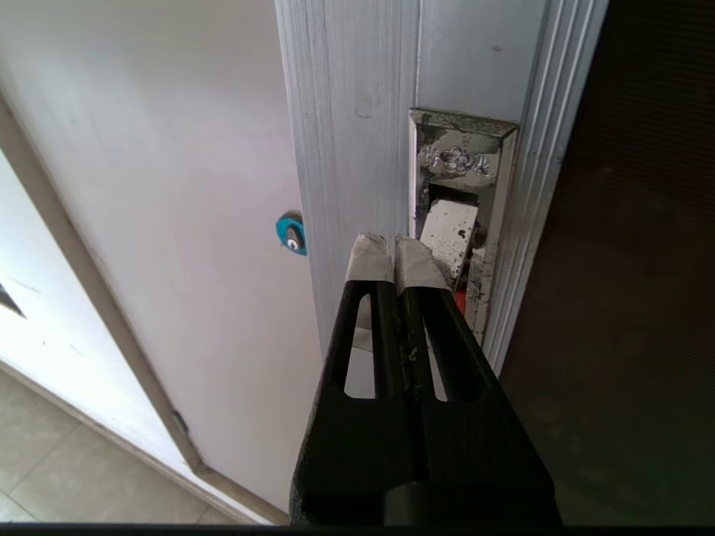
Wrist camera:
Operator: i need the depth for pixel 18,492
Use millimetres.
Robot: 1551 millimetres.
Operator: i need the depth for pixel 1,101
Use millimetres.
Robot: 703 millimetres.
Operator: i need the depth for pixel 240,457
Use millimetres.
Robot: 1178 millimetres.
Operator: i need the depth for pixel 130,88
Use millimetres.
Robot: 539 millimetres.
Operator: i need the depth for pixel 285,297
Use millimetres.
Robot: 638 millimetres.
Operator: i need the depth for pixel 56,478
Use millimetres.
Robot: 1580 millimetres.
